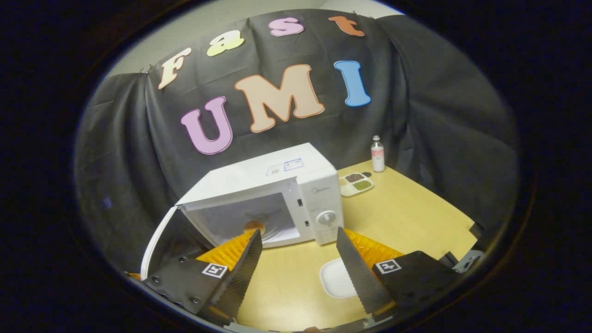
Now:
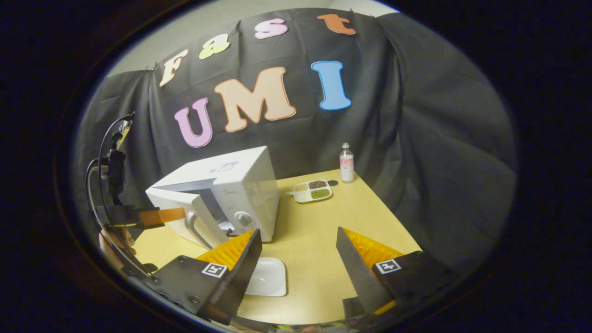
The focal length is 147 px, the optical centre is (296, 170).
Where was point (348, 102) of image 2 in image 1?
[369, 99]
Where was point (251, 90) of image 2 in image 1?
[278, 87]
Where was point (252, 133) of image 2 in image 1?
[279, 133]
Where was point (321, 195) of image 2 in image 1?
[365, 187]
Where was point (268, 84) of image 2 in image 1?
[294, 81]
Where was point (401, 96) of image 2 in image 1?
[408, 92]
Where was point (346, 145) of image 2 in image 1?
[376, 137]
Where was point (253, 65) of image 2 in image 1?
[275, 62]
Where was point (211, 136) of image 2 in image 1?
[231, 139]
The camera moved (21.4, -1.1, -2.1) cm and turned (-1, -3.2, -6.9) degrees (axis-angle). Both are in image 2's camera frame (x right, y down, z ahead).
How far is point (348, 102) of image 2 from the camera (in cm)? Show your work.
In image 1: (369, 99)
Lens distortion: too large to triangulate
Depth by eye ≈ 63.5 cm
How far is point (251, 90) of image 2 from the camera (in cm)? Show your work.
In image 1: (278, 87)
Lens distortion: too large to triangulate
Depth by eye ≈ 59.5 cm
